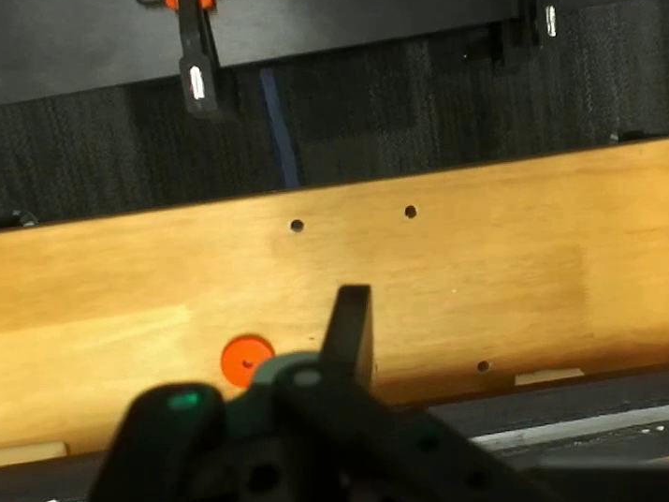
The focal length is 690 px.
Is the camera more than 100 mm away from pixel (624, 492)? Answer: No
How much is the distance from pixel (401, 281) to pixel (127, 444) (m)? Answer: 0.41
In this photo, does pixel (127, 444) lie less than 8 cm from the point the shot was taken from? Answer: No
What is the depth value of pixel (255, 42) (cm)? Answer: 48
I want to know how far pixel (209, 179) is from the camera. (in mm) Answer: 1236
